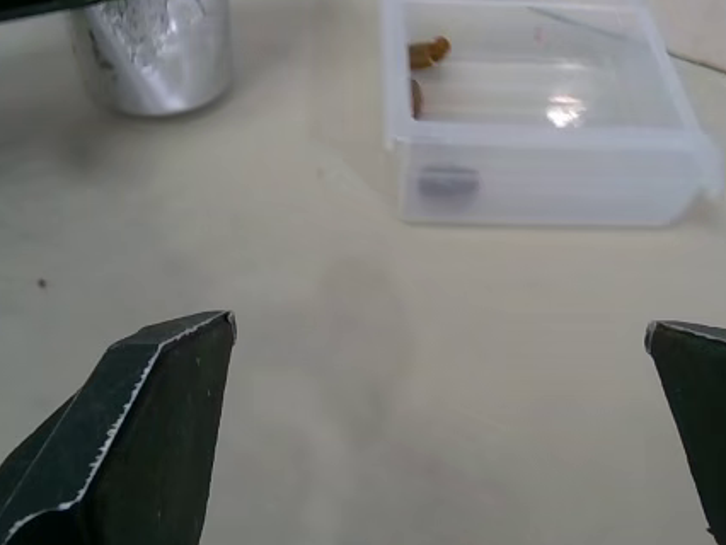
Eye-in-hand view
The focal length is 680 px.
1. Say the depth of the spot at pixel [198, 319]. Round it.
Approx. 10 cm
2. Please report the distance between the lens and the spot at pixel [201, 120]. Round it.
Approx. 26 cm
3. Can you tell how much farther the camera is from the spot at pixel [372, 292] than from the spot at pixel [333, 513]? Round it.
Approx. 4 cm
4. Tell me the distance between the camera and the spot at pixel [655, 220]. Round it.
Approx. 24 cm
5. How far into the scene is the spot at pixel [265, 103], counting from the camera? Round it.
Approx. 26 cm
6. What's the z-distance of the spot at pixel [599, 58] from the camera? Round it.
Approx. 28 cm
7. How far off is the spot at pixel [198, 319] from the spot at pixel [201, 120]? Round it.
Approx. 18 cm
